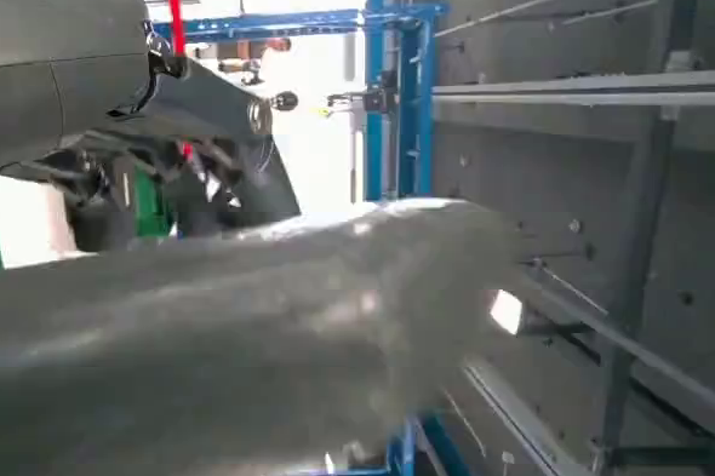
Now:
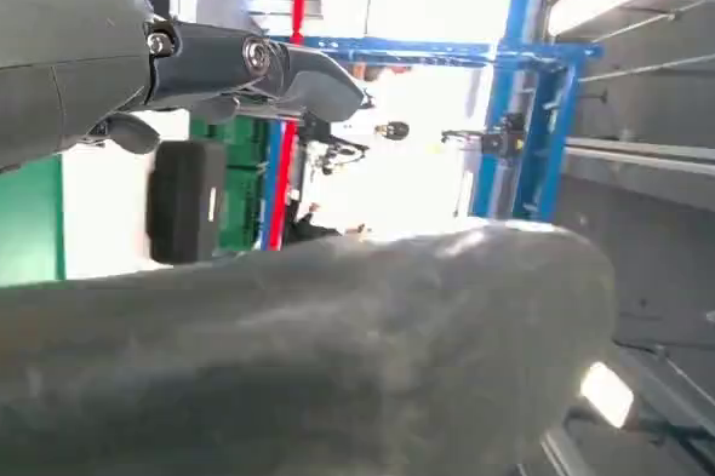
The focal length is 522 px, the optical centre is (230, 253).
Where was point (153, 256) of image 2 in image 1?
[78, 246]
